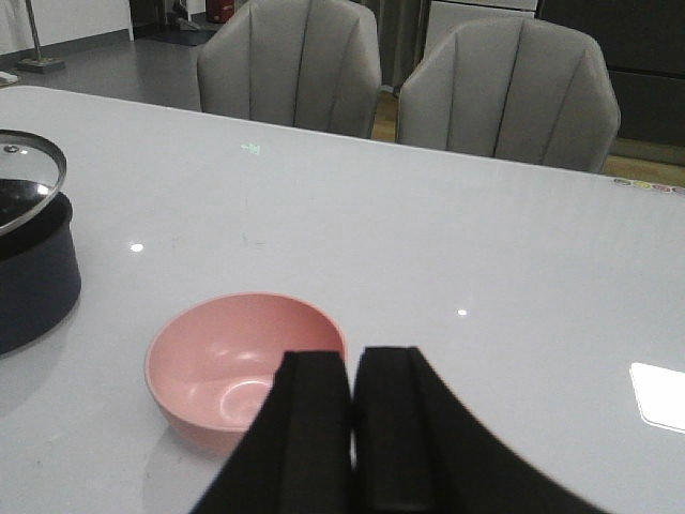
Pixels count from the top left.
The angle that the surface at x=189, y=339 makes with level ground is 65°.
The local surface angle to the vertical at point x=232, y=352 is 40°.
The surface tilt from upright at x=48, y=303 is 2°.
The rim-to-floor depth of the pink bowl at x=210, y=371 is 52 mm.
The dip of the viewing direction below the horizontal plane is 32°.
